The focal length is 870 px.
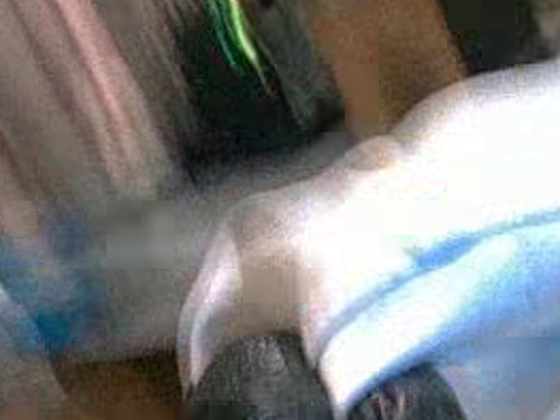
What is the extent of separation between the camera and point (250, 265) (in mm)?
91

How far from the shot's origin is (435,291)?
8.8cm

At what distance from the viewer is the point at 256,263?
3.59 inches

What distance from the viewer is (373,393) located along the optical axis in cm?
7.7

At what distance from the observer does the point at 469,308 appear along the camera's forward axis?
0.088 metres

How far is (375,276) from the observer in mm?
88

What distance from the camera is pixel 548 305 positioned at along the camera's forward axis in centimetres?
9.7

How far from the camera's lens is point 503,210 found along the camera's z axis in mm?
99

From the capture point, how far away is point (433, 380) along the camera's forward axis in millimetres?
78
